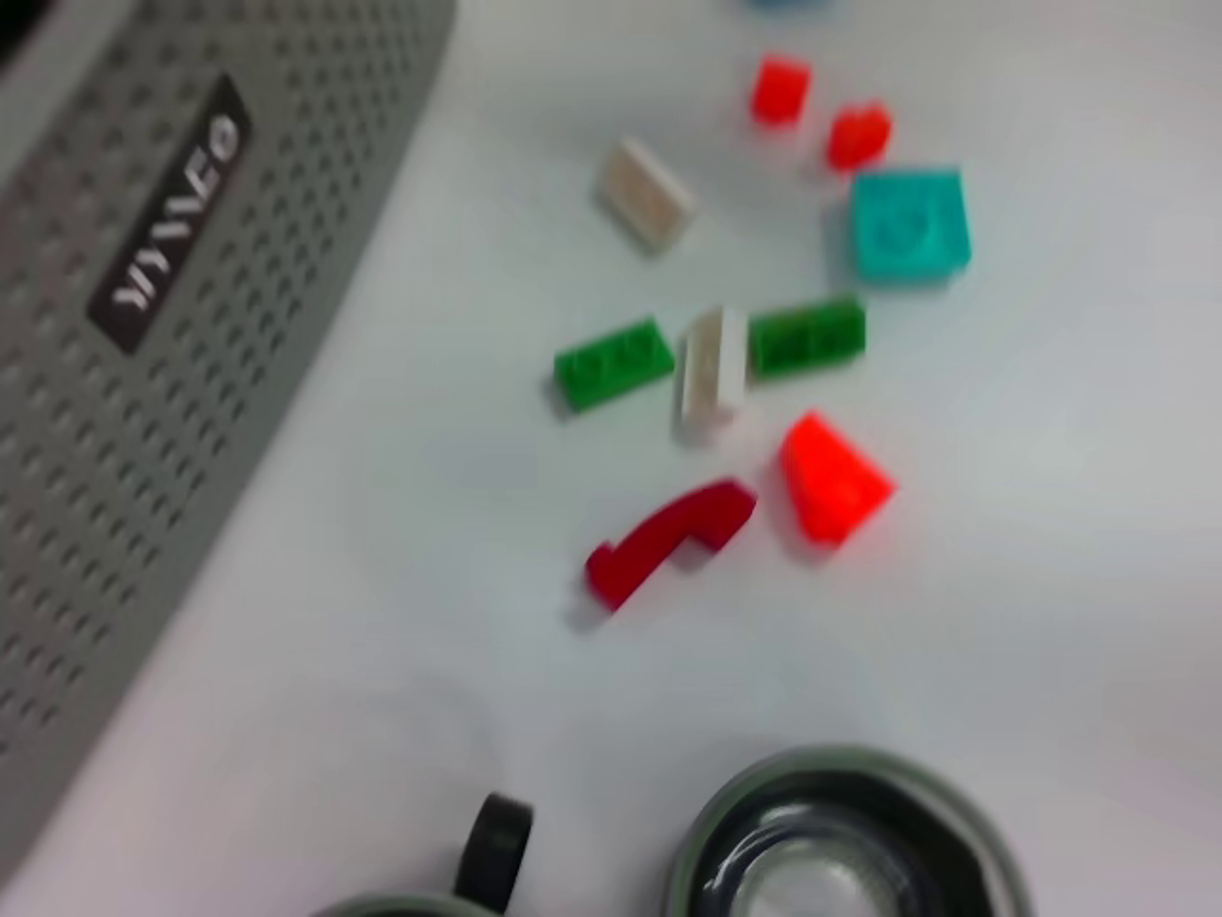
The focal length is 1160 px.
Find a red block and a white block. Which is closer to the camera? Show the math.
Red block: pixel (837, 488), depth ≈ 30.8 cm
White block: pixel (638, 186), depth ≈ 35.1 cm
Comparison: 30.8 < 35.1
Answer: red block
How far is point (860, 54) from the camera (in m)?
0.385
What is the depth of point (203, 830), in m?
0.289
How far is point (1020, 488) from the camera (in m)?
0.324
